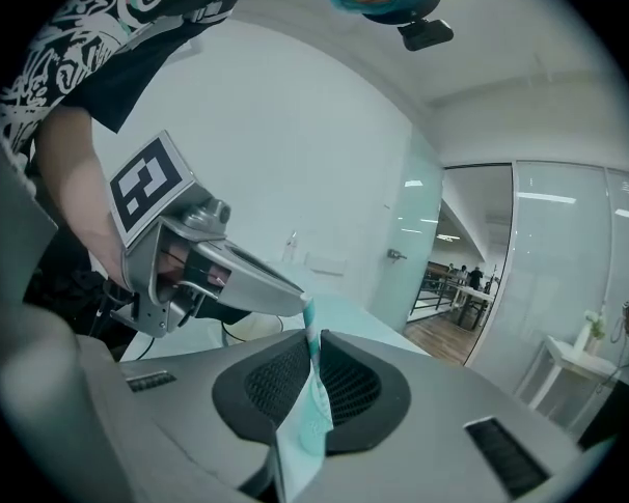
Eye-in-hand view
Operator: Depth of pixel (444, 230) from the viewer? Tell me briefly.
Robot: The depth is 2.95 meters.
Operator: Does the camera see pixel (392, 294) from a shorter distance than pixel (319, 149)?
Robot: No.
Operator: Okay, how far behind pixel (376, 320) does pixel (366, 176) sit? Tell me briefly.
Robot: 0.65 meters farther.
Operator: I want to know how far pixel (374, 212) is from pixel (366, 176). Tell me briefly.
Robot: ~0.29 meters
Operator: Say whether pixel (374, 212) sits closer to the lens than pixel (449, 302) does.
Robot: Yes.
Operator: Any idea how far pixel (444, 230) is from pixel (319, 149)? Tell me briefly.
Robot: It comes to 3.56 meters.
